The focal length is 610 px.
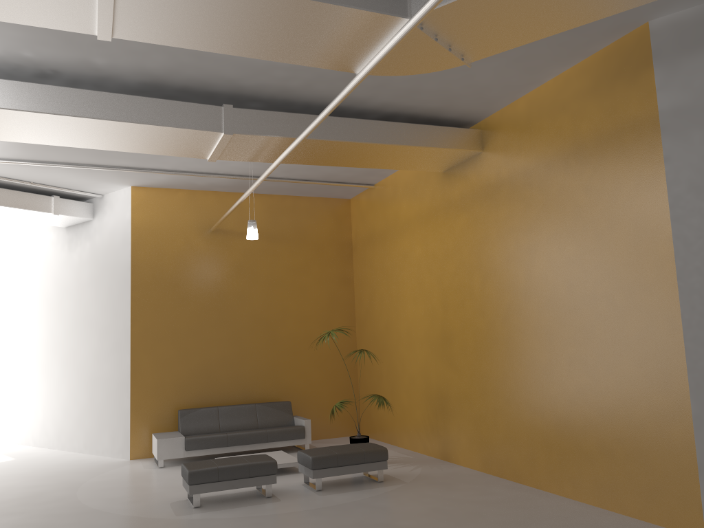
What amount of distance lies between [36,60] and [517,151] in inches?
205

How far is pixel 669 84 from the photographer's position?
5401mm

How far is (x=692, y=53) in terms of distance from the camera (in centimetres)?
531

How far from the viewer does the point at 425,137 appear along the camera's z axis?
7.56 m

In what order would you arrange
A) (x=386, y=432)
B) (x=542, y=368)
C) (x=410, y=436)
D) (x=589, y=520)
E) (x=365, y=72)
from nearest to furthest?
(x=365, y=72)
(x=589, y=520)
(x=542, y=368)
(x=410, y=436)
(x=386, y=432)

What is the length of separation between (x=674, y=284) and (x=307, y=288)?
706 centimetres

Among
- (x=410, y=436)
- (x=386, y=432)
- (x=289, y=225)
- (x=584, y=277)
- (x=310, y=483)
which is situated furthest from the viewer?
(x=289, y=225)

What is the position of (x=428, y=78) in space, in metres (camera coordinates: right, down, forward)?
(0.82, -2.00, 6.55)

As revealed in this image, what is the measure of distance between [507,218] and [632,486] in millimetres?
3225

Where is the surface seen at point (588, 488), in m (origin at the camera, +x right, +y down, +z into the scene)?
(2.38, 2.26, 6.15)

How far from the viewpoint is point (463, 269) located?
8260 millimetres

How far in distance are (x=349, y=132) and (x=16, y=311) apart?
901cm

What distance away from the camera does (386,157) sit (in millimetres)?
7841

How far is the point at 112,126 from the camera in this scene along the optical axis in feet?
20.6

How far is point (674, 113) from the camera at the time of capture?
5.36m

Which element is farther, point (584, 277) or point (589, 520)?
point (584, 277)

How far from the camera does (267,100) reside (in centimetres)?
696

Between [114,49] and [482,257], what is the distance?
486cm

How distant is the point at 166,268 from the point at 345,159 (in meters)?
4.23

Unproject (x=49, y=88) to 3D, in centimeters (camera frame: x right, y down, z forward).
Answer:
(-294, -171, 593)

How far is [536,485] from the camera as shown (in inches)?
270

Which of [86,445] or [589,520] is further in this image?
[86,445]

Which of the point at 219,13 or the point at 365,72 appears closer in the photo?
the point at 219,13
